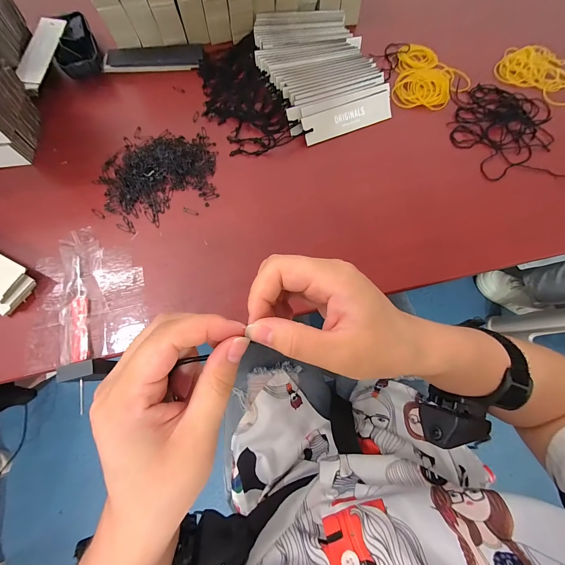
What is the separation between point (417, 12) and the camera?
3.546 ft

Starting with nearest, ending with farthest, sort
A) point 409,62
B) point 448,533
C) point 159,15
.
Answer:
point 448,533, point 159,15, point 409,62

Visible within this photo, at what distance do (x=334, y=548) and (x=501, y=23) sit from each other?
138.3cm

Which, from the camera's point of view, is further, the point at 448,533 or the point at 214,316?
the point at 448,533

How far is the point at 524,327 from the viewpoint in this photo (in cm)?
94.9

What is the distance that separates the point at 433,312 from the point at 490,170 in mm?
922

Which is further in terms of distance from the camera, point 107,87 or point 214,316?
point 107,87

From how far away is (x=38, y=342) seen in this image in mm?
267

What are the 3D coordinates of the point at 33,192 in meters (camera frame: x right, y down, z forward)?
(-0.301, -0.109, 0.329)

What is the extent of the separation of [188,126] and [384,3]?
1.369 metres

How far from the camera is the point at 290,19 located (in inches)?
15.21

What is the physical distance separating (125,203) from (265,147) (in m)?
0.183

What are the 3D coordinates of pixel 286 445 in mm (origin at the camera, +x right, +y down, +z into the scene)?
(6, 228, 380)

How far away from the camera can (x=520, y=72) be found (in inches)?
15.63

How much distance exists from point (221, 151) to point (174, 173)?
65mm

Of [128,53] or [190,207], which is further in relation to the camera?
[128,53]

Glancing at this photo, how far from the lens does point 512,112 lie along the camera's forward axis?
0.363 m

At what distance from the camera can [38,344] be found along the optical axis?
10.49 inches

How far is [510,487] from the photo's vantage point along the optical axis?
0.439 metres

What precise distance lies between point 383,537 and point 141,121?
502 mm

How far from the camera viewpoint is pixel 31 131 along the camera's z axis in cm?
33.7

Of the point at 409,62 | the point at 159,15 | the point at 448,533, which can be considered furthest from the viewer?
the point at 409,62

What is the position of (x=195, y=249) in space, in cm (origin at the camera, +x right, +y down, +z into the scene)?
(-9.5, -3.6, 29.9)
